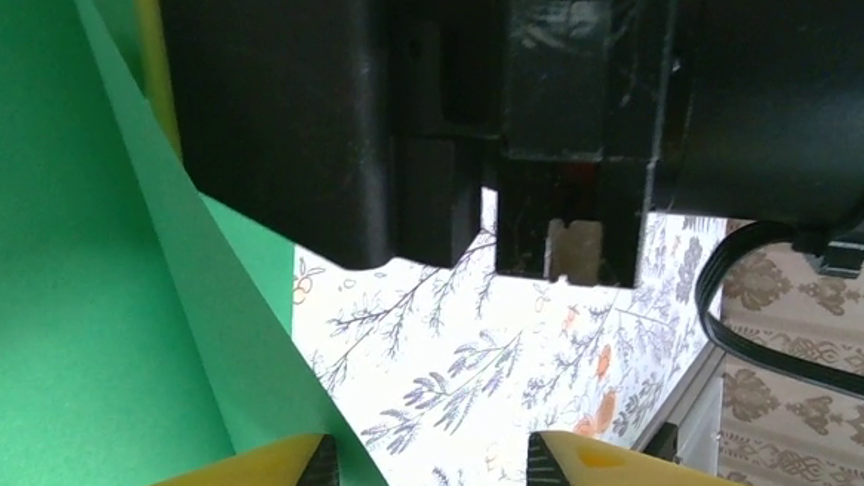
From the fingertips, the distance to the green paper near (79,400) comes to 0.082m.
